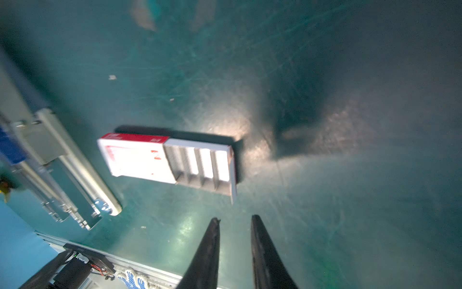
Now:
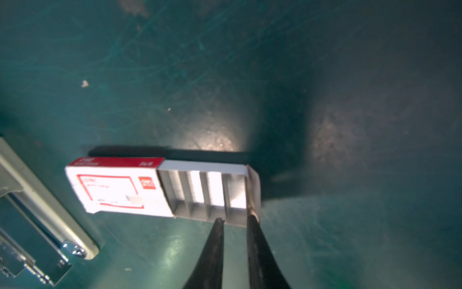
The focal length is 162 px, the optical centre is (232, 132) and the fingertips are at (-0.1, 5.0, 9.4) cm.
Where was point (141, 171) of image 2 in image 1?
[152, 146]
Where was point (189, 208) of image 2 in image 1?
[187, 177]
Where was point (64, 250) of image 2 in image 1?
[96, 205]
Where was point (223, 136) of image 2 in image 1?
[212, 122]
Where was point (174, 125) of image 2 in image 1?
[176, 111]
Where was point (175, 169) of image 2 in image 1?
[176, 146]
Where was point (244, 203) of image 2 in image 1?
[228, 177]
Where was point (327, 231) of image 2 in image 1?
[295, 205]
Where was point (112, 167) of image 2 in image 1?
[131, 141]
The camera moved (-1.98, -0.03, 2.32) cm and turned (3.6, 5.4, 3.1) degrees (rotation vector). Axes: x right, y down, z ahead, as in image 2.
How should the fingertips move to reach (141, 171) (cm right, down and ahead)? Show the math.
In image 1: (152, 146)
Lens distortion: small, but non-square pixels can throw off triangulation
Depth: about 9.5 cm
Right of the camera = (x - centre x) * depth / focal length = (141 - 232) * 9.5 / 162 = -5.3 cm
Down from the camera = (y - centre y) * depth / focal length = (171 - 132) * 9.5 / 162 = 2.3 cm
Offset = (right, down, depth) - fingertips = (-5.3, 2.3, 9.5) - (-0.1, 5.0, 9.4) = (-5.2, -2.7, 0.1) cm
Is that point where the fingertips would close? no
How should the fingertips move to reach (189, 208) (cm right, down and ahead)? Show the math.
In image 1: (187, 177)
Lens distortion: small
Without the rotation = (187, 177) rotated by (-3.6, -5.4, -3.1) degrees = (172, 193)
Disparity in x = 172 - 189 = -17 px
Pixels from centre = 172 - 232 = -60 px
Depth = (focal length * move right - pixels from centre * move ahead) / disparity = (162 * (-1.98) - (-60) * 2.32) / (-17) = (-320.76 - (-139.2)) / (-17) = -181.56 / (-17) = 10.7 cm
Right of the camera: about -2.9 cm
Down from the camera: about 4.7 cm
Offset = (right, down, depth) - fingertips = (-2.9, 4.7, 10.7) - (-0.1, 5.0, 9.4) = (-2.8, -0.3, 1.3) cm
Is that point where the fingertips would close? maybe
